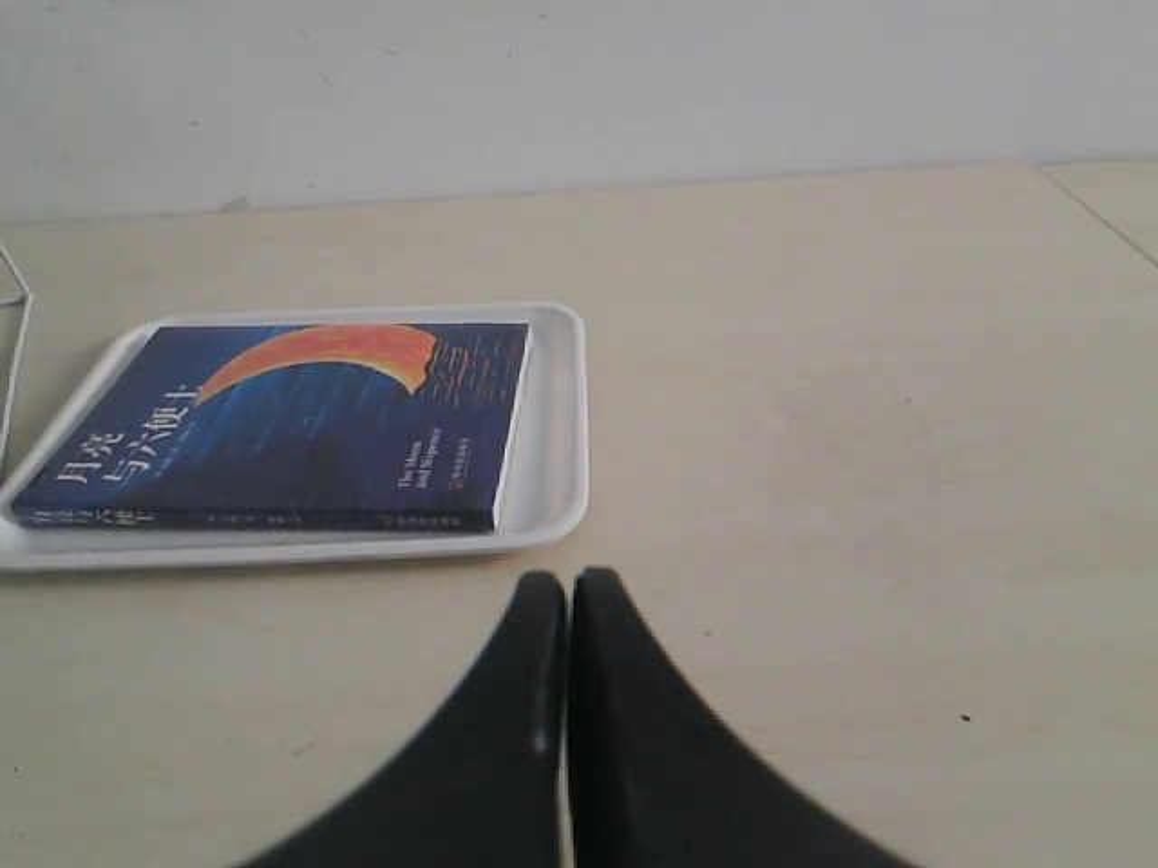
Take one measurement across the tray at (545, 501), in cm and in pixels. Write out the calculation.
Real size ≈ 26.3 cm
Edge pixels: (36, 446), (587, 425)
Size in pixels = sqrt((587 - 36)^2 + (446 - 425)^2) = 551 px
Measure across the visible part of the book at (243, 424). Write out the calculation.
Real size ≈ 21.2 cm
Edge pixels: (81, 423), (513, 427)
Size in pixels = sqrt((513 - 81)^2 + (427 - 423)^2) = 432 px
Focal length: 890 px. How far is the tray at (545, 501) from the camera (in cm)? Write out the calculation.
Distance = focal length * real size / size in pixels = 890 * 26.3 / 551 = 42.5 cm
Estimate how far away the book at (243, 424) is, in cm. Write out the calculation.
Distance = focal length * real size / size in pixels = 890 * 21.2 / 432 = 43.7 cm
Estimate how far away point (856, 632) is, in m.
0.326
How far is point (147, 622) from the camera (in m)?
0.347
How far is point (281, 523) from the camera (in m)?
0.382
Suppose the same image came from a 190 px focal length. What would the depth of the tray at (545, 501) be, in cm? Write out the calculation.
Distance = focal length * real size / size in pixels = 190 * 26.3 / 551 = 9.1 cm
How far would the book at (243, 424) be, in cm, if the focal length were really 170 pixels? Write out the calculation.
Distance = focal length * real size / size in pixels = 170 * 21.2 / 432 = 8.3 cm
